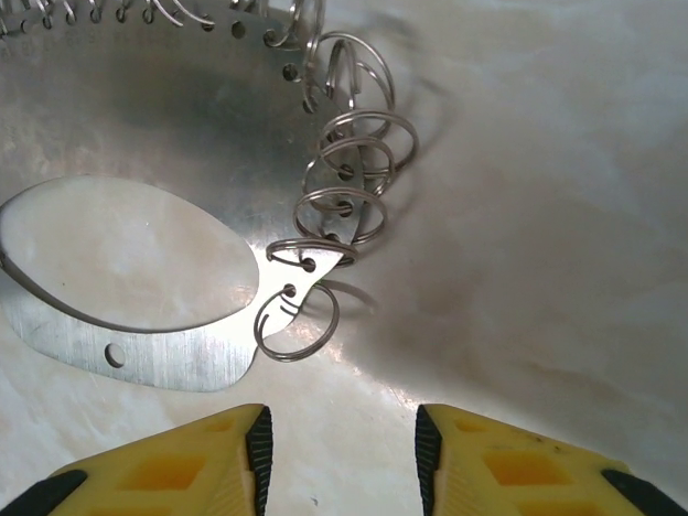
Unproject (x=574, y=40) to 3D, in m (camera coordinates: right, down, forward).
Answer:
(0.048, -0.045, 0.090)

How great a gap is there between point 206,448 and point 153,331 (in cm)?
8.3

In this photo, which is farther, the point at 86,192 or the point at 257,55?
the point at 86,192

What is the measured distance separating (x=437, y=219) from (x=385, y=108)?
0.030 m

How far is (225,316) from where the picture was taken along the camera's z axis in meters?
0.132

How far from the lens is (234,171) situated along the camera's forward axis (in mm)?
123

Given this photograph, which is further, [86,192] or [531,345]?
[86,192]

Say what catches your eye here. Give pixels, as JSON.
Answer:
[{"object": "keyring", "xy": [164, 11]}]

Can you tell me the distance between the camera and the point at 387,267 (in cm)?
11.2

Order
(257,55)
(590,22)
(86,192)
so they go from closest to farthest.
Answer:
1. (590,22)
2. (257,55)
3. (86,192)

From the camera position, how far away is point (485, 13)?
0.095m

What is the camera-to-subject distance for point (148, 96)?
0.125 meters

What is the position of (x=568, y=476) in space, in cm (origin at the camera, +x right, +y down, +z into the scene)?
(3.3, 3.2, 6.3)

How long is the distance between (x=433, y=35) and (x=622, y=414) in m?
0.096

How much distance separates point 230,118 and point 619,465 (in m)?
0.116

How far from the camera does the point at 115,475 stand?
6.3cm

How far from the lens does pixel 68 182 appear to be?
0.479ft

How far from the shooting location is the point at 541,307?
0.100 metres
